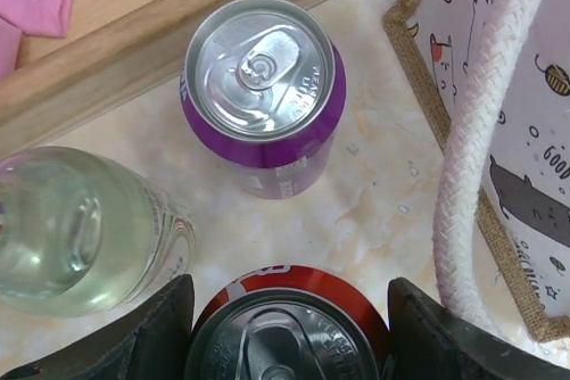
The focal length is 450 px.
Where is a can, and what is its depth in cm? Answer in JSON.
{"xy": [264, 75], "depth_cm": 16.1}
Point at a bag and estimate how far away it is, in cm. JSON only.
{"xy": [509, 58], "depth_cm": 10.4}
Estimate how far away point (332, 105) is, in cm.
16.7
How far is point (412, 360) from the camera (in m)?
0.116
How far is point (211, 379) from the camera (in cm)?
11.9
